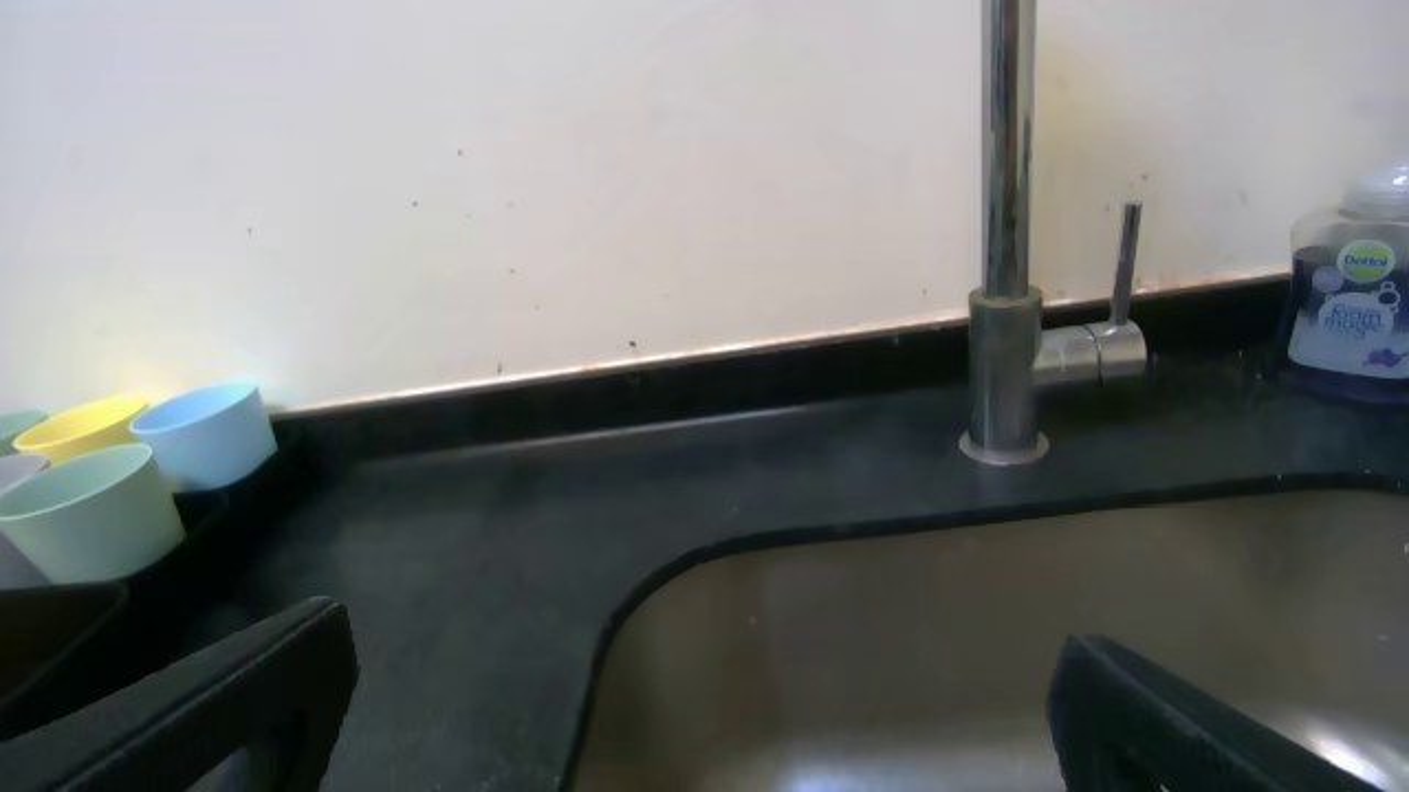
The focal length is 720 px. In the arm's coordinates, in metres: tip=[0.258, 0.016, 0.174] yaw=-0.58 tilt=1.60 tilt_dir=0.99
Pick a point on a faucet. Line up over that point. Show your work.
Faucet: at (1007, 221)
Where the gripper would land: below the image
Offset right in the image ~ 0.139 m
Offset up in the image ~ 0.286 m
Image right, in the arm's axes = (cos(yaw), sin(yaw)) = (cos(-0.58), sin(-0.58)) = (0.836, -0.548)
Image up, in the arm's axes = (-sin(yaw), cos(yaw)) = (0.548, 0.836)
Move = offset right * image right + offset up * image up = 0.139 * (0.836, -0.548) + 0.286 * (0.548, 0.836) = (0.273, 0.163) m
Goal = tip + move = (0.258, 0.016) + (0.273, 0.163) = (0.531, 0.179) m
Length of the move = sqrt(0.273**2 + 0.163**2) = 0.318 m
Already lined up (within 0.02 m)? 0.318 >= 0.02, so no
